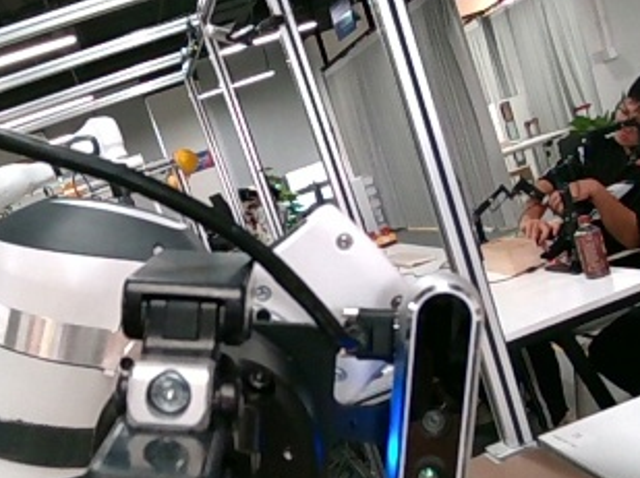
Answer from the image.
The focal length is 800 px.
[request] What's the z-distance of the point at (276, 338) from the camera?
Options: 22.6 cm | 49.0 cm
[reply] 22.6 cm
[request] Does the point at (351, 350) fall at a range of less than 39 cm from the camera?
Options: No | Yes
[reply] Yes
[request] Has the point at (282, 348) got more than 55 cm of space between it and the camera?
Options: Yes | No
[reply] No
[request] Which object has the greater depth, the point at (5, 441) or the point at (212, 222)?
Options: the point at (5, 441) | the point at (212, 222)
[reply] the point at (5, 441)
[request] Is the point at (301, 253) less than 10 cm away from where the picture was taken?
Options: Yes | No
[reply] No
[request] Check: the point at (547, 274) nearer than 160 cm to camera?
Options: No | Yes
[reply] No
